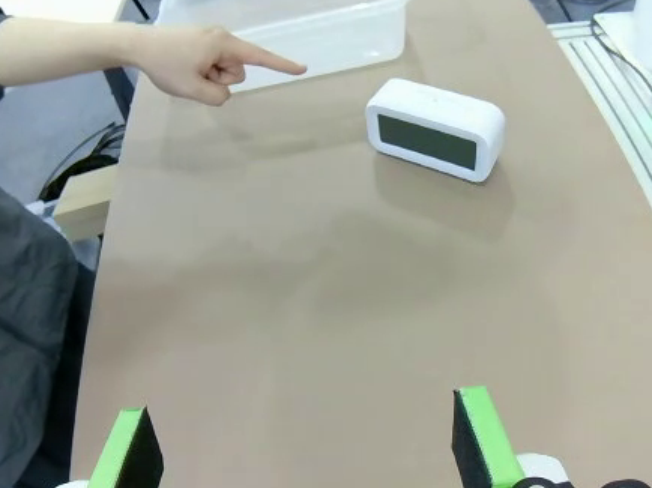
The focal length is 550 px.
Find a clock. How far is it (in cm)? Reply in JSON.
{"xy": [446, 131], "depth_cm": 50.3}
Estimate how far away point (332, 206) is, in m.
0.564
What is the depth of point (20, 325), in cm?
59.0
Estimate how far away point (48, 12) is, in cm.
106.7
